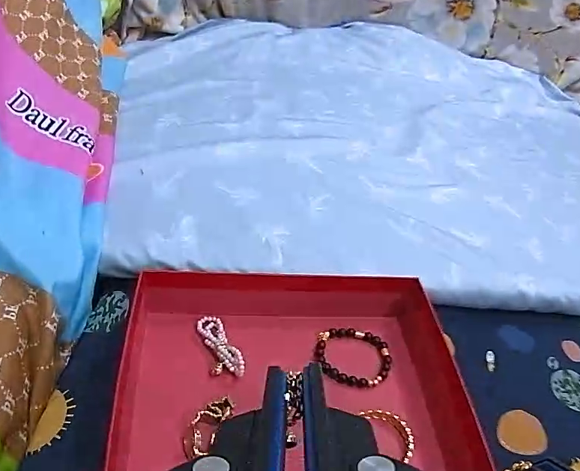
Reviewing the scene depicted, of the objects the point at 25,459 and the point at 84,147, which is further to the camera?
the point at 84,147

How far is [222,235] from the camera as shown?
1.392 feet

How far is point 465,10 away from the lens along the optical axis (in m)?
0.974

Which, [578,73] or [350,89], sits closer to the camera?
[350,89]

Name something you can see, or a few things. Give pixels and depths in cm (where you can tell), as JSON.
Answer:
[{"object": "red tray", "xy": [151, 357], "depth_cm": 34.9}, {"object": "light blue sheet", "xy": [369, 192], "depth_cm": 52.6}, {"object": "dark bead bracelet", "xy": [354, 359]}, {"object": "gold bangle", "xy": [402, 430]}]

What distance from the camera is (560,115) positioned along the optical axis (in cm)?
96.4

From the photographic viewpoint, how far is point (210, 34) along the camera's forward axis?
0.910 meters

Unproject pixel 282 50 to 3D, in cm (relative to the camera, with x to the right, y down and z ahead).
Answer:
(-1.5, -39.0, 91.8)

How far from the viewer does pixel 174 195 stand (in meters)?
0.463

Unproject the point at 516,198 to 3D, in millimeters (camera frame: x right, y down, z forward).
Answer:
(313, -55, 584)

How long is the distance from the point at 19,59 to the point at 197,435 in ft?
1.464

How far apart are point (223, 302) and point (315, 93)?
491mm

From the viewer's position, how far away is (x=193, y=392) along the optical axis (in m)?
0.329

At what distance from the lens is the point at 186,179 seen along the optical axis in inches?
19.19

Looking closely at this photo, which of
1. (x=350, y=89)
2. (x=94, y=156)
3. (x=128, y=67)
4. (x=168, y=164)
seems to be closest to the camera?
(x=94, y=156)

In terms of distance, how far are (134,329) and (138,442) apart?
85 millimetres

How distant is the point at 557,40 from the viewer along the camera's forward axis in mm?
974

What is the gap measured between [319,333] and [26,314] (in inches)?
9.70
